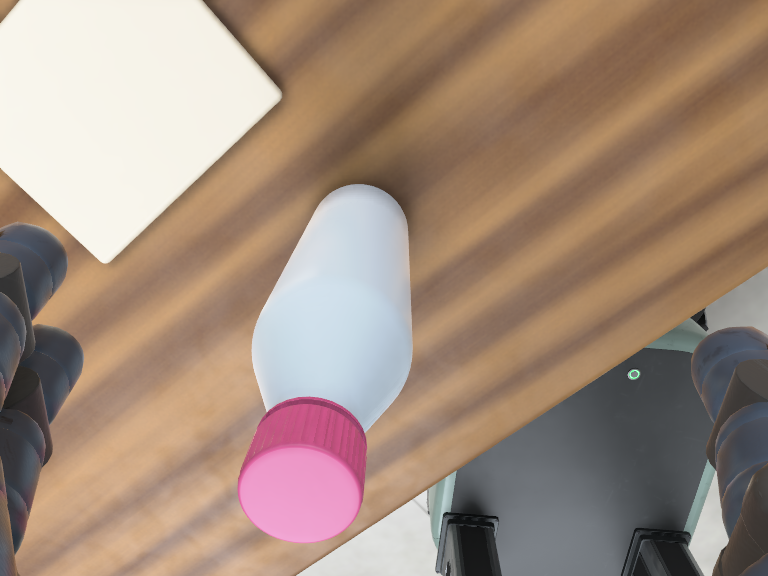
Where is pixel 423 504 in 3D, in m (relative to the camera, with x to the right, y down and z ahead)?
(0.093, 0.510, 1.405)

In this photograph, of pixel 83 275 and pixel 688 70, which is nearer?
pixel 688 70

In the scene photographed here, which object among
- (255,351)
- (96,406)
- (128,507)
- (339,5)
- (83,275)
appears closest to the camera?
(255,351)

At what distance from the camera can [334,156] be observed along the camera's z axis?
0.357 meters

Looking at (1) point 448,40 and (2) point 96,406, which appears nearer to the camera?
(1) point 448,40

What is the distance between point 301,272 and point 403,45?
17.5cm

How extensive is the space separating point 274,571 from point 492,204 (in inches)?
13.36

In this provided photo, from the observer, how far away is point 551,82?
33.8 centimetres

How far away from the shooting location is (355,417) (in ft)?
0.545

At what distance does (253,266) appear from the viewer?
0.384 meters

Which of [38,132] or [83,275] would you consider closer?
[38,132]

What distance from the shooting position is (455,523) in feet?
3.512

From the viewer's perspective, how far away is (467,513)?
1084 millimetres

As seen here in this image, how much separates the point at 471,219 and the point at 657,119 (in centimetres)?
12.0

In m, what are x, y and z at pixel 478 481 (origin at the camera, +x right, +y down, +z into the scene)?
(0.167, 0.343, 1.057)

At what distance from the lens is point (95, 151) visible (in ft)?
1.152

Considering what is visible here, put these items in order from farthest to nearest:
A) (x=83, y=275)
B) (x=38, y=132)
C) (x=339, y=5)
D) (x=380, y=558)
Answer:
(x=380, y=558)
(x=83, y=275)
(x=38, y=132)
(x=339, y=5)

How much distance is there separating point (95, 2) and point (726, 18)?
34.1 centimetres

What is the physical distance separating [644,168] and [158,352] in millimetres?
335

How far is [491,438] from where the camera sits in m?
0.428

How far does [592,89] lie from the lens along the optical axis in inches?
13.34

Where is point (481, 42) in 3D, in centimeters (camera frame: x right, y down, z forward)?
(5.4, -13.6, 33.1)

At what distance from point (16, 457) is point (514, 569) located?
119.2 centimetres
